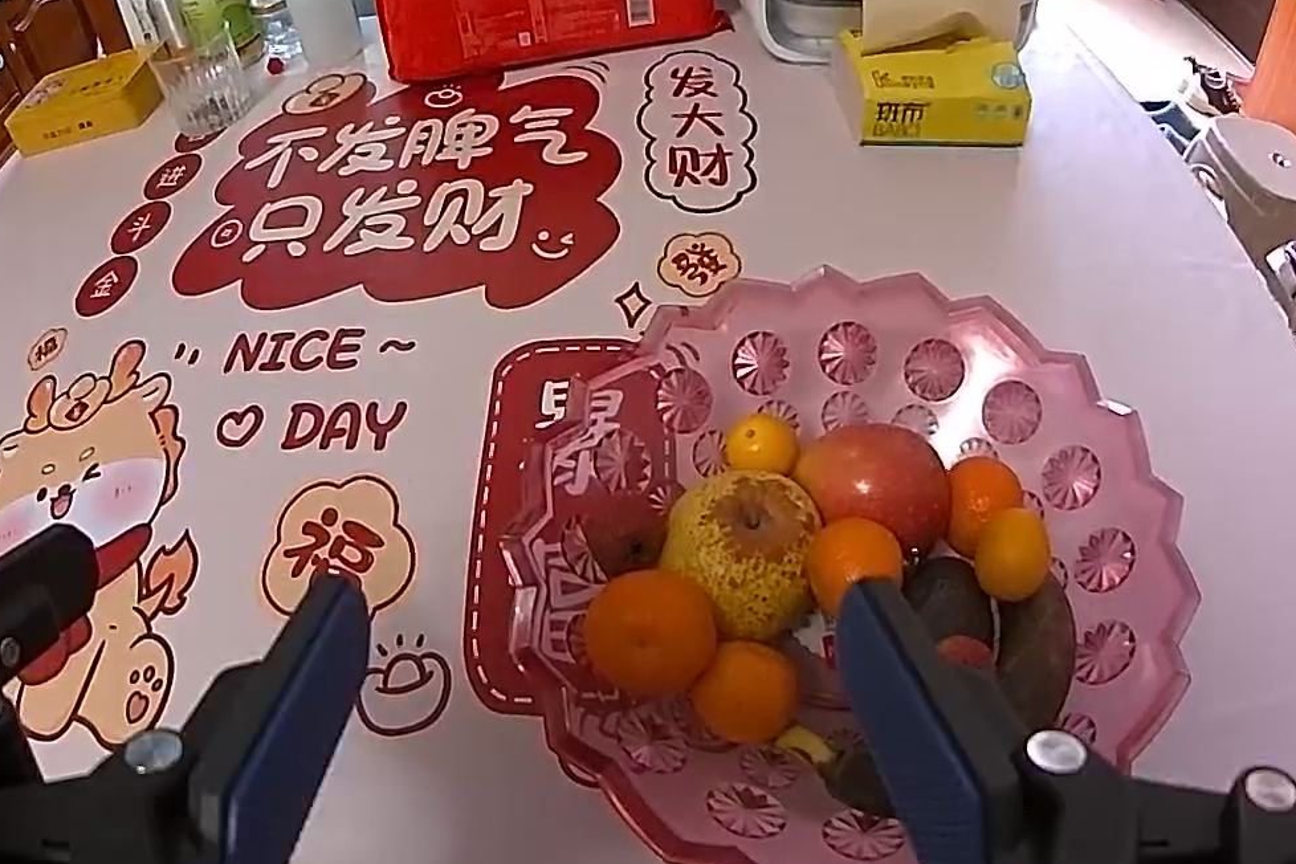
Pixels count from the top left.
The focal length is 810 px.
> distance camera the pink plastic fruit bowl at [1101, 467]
30.9 cm
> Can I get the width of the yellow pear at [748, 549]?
5.5 cm
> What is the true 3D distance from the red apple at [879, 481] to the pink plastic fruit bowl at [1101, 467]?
11.1 cm
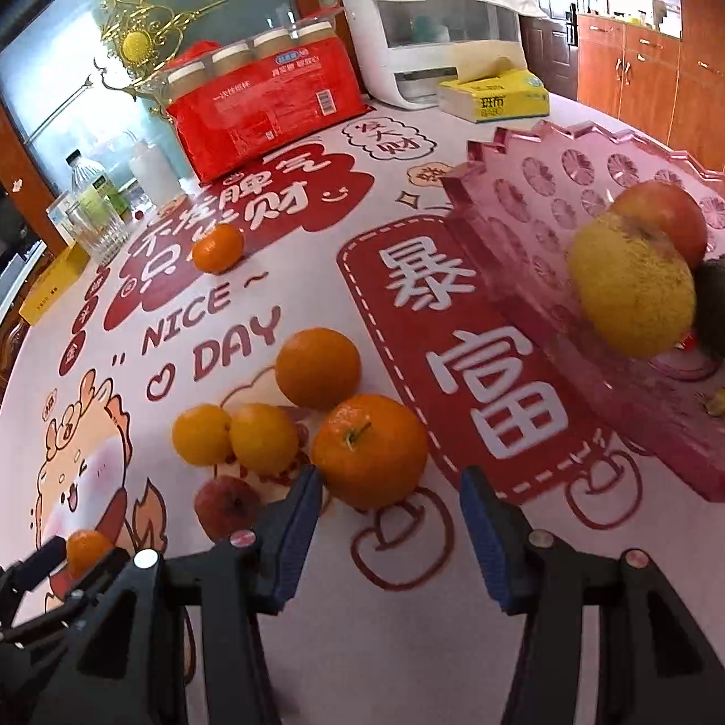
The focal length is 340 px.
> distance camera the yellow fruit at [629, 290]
10.7 cm
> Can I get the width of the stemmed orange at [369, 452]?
4.3 cm
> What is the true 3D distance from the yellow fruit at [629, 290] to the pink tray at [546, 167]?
12.9 cm
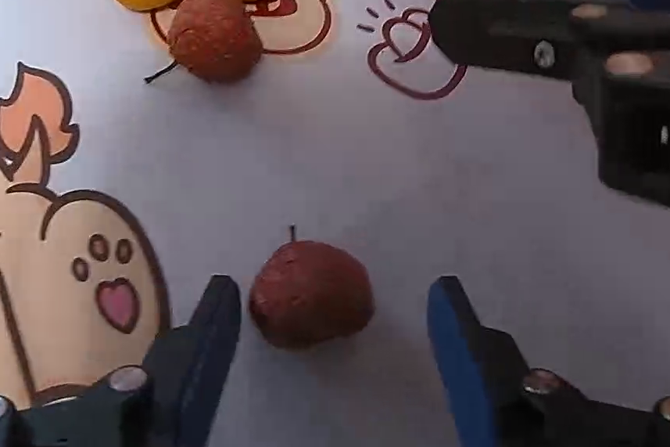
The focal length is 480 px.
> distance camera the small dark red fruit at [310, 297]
11.8 cm
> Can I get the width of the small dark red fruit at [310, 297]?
3.1 cm
